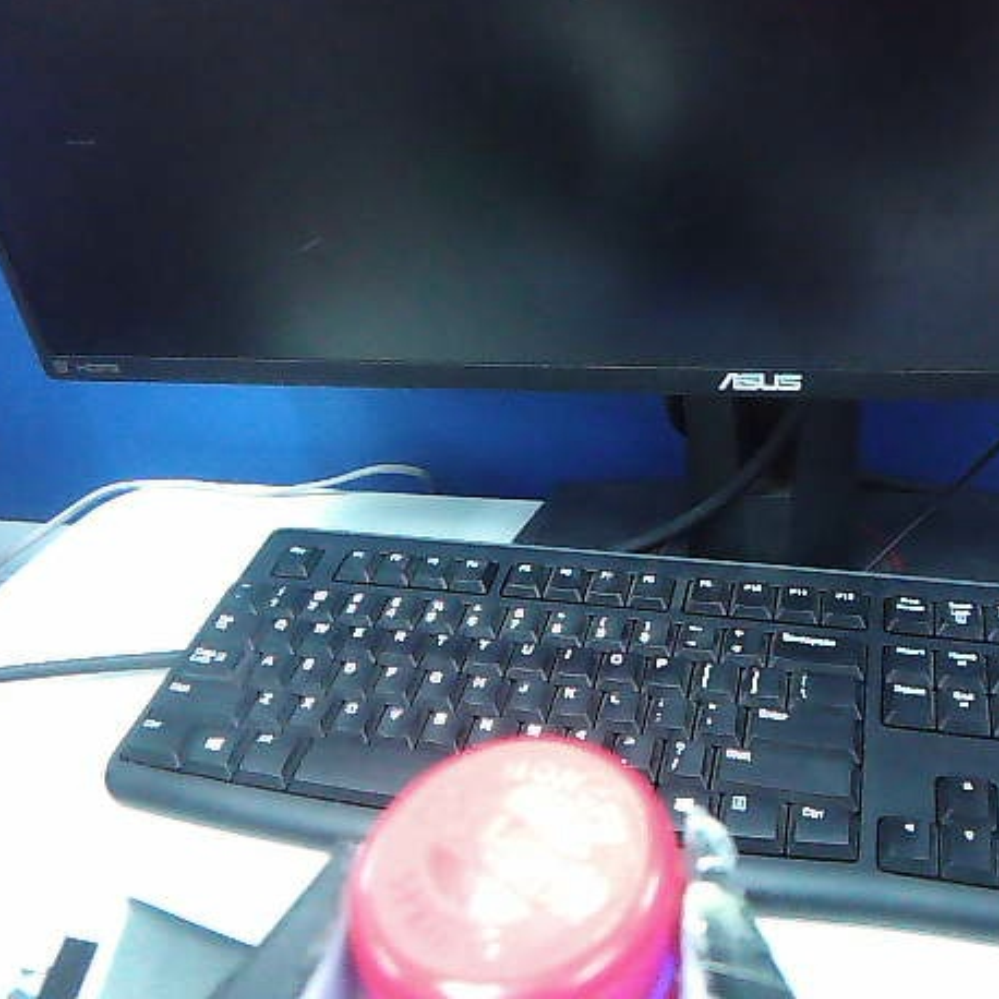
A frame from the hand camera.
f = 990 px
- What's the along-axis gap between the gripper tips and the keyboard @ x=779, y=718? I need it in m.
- Around 0.208 meters.
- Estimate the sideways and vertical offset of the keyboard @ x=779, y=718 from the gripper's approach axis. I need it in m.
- Right by 0.066 meters / down by 0.192 meters.
